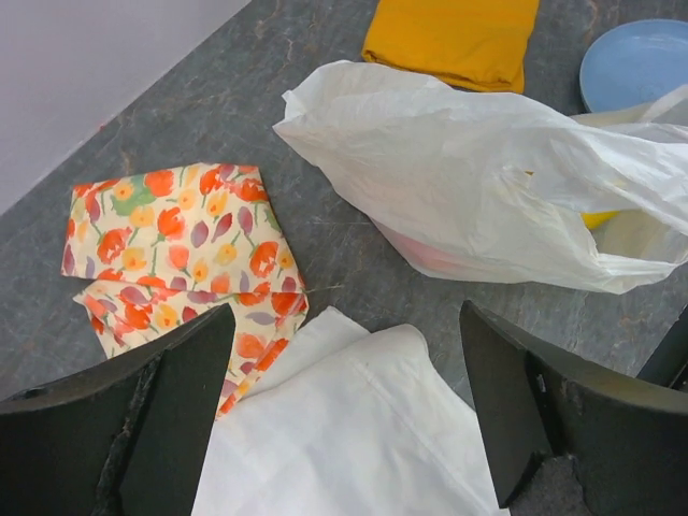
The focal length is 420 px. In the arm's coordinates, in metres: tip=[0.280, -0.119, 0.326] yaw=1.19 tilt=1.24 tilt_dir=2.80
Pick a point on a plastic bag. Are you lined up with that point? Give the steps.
Plastic bag: pixel (431, 158)
Spot straight below the gripper: (388, 377)
Gap right in the picture ≈ 0.042 m
Gap up in the picture ≈ 0.120 m
Picture right, in the arm's axes = (cos(yaw), sin(yaw)) = (cos(1.19), sin(1.19)) = (0.372, 0.928)
Picture up, in the arm's axes = (-sin(yaw), cos(yaw)) = (-0.928, 0.372)
Move = gap right × picture right + gap up × picture up = 0.042 × (0.372, 0.928) + 0.120 × (-0.928, 0.372) = (-0.096, 0.084) m
Goal = tip + move = (0.280, -0.119) + (-0.096, 0.084) = (0.184, -0.035) m
Length of the move = √((-0.096)² + 0.084²) = 0.128 m
Lined up (within 0.02 m)? 0.128 ≥ 0.02, so no
